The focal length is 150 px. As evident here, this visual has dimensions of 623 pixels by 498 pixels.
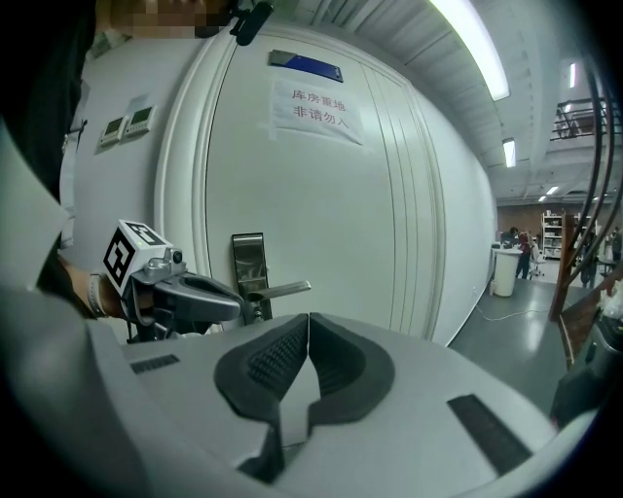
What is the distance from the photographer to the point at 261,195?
32.8cm

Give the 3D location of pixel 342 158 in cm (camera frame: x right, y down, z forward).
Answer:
(9.1, -27.1, 39.9)

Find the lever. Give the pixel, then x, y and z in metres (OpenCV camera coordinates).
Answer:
(285, 289), at (-0.055, 0.088, 0.299)

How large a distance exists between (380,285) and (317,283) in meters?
0.241

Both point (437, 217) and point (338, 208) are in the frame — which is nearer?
point (338, 208)

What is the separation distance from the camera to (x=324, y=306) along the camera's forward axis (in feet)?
1.329

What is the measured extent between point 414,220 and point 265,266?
59.0 centimetres

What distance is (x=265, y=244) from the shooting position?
0.338 m

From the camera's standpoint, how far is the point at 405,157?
50.8cm

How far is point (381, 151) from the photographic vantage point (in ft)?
1.498

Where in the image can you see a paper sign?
(313, 108)

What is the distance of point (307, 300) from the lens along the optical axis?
38.4 centimetres

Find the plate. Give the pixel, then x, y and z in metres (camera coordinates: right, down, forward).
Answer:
(248, 261), at (-0.142, 0.031, 0.315)

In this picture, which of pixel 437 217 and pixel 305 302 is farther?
pixel 437 217

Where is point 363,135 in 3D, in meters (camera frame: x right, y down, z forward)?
(0.180, -0.391, 0.425)

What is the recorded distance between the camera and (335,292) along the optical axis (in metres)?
0.415

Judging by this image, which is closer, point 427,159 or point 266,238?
point 266,238

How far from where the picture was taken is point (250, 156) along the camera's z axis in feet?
1.019

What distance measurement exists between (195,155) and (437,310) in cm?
119.9

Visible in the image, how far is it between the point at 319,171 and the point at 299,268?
0.883 ft
